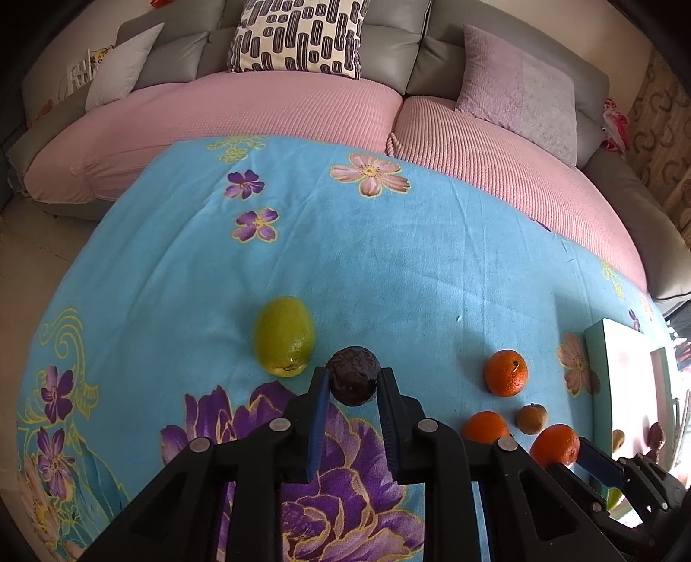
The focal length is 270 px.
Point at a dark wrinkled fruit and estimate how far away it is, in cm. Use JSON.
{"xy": [353, 375], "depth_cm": 12.9}
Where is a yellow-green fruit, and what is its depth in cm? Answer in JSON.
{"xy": [283, 335], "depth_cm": 14.5}
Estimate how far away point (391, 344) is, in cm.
18.1
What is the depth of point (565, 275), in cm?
25.4
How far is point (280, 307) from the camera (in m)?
0.154
